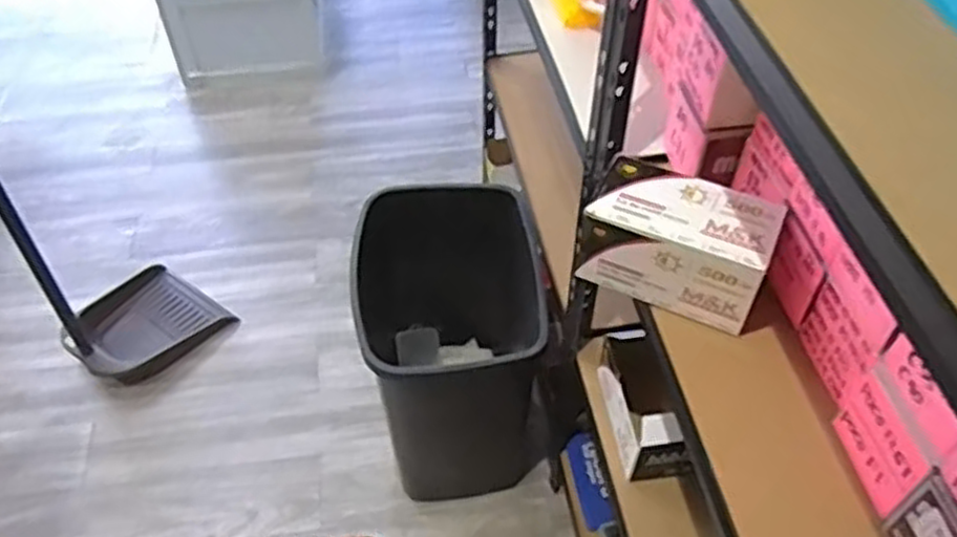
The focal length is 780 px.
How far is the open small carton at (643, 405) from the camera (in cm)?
104.3
